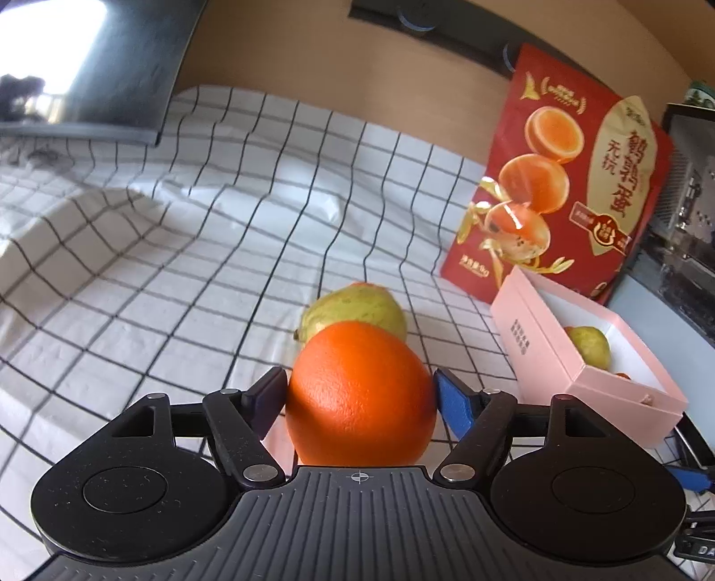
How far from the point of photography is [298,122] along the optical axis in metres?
0.40

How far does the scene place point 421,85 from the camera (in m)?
0.38

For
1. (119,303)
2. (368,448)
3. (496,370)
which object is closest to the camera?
(368,448)

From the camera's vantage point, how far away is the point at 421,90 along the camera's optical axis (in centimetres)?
38.2

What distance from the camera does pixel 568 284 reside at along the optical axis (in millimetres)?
375

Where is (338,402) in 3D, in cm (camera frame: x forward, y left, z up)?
(11.7, 0.7, -3.9)

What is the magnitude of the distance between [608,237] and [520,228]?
0.13m

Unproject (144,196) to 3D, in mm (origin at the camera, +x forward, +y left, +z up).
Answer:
(313, 245, 113)

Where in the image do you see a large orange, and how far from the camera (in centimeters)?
[359, 393], 11.8 centimeters

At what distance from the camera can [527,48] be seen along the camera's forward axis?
0.30m

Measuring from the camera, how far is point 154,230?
302 mm

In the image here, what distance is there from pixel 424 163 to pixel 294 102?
0.20 m

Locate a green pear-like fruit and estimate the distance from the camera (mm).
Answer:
(352, 308), 199 mm

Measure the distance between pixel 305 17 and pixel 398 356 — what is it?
45.2cm

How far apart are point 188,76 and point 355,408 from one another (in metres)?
0.49

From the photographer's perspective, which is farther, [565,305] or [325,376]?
[565,305]

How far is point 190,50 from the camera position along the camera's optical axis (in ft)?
1.10

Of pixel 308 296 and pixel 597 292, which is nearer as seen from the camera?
pixel 308 296

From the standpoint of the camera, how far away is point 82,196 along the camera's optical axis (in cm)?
22.7
